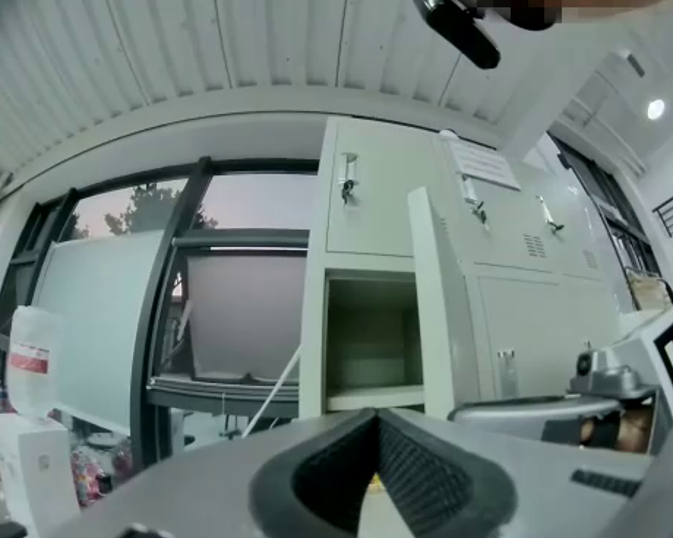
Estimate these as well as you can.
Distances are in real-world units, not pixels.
The spot at (486, 336) lies at a distance from the spot at (433, 98) of about 1721 millimeters.
The camera is separated from the spot at (482, 202) by 418 millimeters.
Between the spot at (486, 336) and the spot at (407, 192), the more distant from the lens is the spot at (407, 192).
From the viewpoint of this photo, the spot at (230, 120) is 1299 millimeters away.
From the lens, the spot at (286, 335) is about 1135 millimeters away.
In this image, the depth of the spot at (458, 252) is roughly 392 millimeters.
